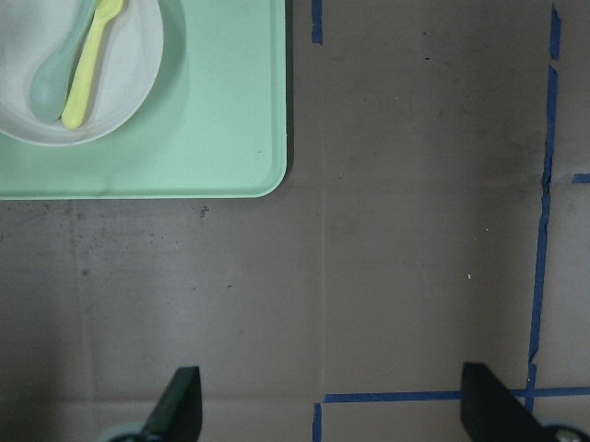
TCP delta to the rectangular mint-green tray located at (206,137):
Left: 10.3 centimetres, up: 11.0 centimetres and forward: 27.9 centimetres.
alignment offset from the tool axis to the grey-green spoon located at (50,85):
Left: 24.9 centimetres and up: 16.0 centimetres.
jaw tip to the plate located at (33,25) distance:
43.4 centimetres.
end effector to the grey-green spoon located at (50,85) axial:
26.8 centimetres.
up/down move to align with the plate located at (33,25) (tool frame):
Up: 21.6 centimetres.
